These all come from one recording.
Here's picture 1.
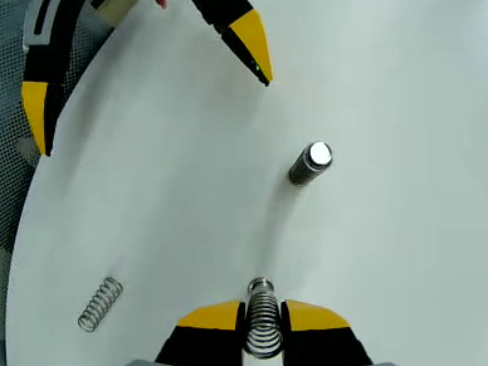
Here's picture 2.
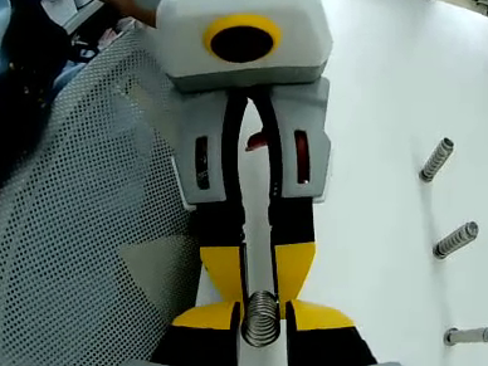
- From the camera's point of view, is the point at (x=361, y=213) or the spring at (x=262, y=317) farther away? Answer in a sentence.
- Between the spring at (x=262, y=317) and the point at (x=361, y=213), the object deeper in the scene is the point at (x=361, y=213).
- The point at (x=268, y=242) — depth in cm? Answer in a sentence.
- Relative to the camera, the point at (x=268, y=242) sits at a depth of 22.6 centimeters.
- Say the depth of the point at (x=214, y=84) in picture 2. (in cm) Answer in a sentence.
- The distance between the lens and the point at (x=214, y=84) in picture 2 is 12.4 centimeters.
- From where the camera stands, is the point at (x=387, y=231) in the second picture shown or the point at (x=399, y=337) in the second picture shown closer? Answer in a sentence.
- From the camera's viewpoint, the closer of the point at (x=387, y=231) in the second picture shown and the point at (x=399, y=337) in the second picture shown is the point at (x=399, y=337) in the second picture shown.
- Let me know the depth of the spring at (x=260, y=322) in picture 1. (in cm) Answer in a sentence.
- The camera is separated from the spring at (x=260, y=322) in picture 1 by 9.4 centimeters.
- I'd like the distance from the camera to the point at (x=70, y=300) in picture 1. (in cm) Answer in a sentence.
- The distance from the camera to the point at (x=70, y=300) in picture 1 is 17.0 centimeters.
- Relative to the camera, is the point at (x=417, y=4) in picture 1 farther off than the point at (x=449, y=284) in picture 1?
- Yes.
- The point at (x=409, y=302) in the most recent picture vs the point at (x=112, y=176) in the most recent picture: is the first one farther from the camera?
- No.
